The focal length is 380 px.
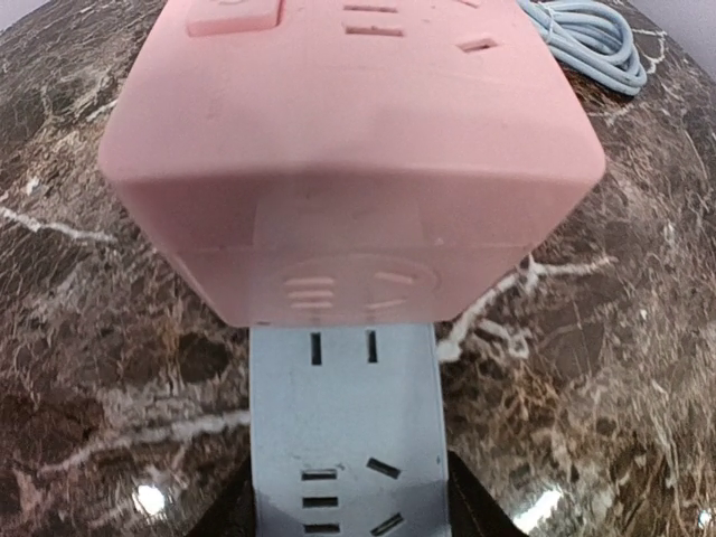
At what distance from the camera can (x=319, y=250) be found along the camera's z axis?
4.8 centimetres

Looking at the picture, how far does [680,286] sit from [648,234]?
0.100ft

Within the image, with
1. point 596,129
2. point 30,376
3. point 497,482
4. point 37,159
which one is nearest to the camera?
point 497,482

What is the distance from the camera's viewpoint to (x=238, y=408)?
0.344 feet

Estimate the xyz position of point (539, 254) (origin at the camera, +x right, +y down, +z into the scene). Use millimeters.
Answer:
(72, -6, 133)

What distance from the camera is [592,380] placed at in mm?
115

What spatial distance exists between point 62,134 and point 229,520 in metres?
0.176

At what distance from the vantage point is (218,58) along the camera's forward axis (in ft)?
0.122

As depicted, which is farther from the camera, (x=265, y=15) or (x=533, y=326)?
(x=533, y=326)

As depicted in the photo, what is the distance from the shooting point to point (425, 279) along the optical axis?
59 mm

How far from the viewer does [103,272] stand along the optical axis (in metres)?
0.117

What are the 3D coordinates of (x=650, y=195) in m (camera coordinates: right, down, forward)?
(0.156, -0.039, 0.154)

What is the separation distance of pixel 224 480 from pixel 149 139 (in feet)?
0.247

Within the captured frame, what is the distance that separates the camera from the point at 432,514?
7.4 cm

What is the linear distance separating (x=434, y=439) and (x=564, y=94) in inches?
2.78

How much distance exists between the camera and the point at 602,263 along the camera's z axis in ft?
0.441

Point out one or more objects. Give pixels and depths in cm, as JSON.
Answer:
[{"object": "blue strip", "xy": [342, 424], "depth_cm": 7.6}]

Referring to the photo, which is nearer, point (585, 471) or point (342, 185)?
point (342, 185)
